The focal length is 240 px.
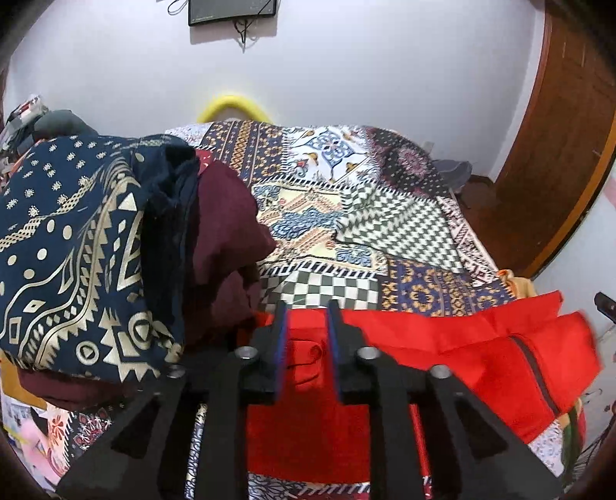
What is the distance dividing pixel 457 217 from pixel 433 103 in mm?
1120

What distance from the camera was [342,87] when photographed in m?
1.024

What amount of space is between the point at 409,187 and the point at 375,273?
0.311 metres

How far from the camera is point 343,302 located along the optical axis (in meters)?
0.270

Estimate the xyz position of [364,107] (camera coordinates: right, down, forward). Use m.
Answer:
(0.313, -0.795, 1.124)

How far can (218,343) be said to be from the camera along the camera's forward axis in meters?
0.159

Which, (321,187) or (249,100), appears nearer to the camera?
(321,187)

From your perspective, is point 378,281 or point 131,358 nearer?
point 131,358

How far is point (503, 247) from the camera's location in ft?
3.771

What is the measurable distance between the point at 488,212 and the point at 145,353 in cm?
193.0

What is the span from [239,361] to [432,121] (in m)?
1.647

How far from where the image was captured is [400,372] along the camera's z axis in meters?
0.066

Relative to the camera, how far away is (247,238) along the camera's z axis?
14.3 centimetres

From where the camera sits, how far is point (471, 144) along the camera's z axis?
1.355m

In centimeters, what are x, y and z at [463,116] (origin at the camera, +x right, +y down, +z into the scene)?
(106.4, -91.1, 117.4)

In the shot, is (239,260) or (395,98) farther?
(395,98)

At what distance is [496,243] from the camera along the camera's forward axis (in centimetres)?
116.6
